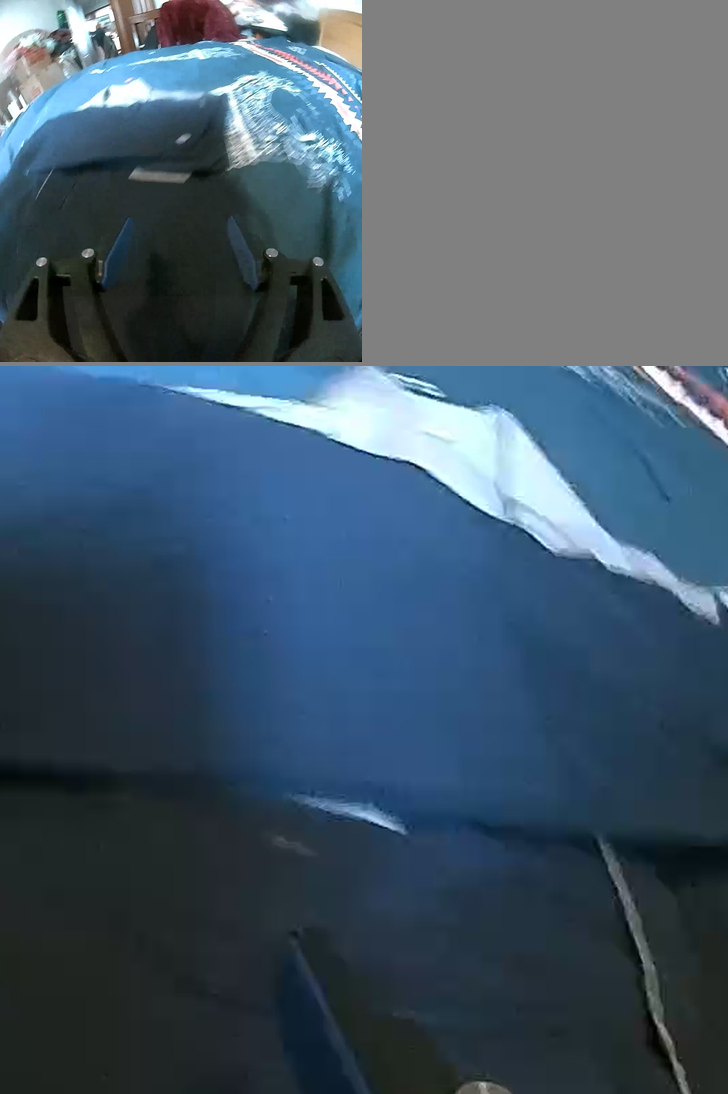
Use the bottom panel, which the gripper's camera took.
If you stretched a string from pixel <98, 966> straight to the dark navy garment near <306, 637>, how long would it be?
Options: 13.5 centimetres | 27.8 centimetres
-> 13.5 centimetres
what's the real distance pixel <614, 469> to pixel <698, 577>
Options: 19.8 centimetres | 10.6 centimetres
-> 10.6 centimetres
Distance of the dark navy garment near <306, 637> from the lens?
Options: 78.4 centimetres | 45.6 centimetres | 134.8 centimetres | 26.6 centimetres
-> 26.6 centimetres
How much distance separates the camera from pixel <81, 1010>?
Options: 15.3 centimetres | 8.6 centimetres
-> 15.3 centimetres
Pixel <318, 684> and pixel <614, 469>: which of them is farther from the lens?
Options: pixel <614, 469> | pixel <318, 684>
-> pixel <614, 469>
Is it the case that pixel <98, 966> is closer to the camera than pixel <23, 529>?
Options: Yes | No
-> Yes
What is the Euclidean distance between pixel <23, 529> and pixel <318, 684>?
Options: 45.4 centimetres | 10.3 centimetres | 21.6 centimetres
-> 10.3 centimetres
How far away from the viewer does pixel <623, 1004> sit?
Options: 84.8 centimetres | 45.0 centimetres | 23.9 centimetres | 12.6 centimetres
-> 23.9 centimetres
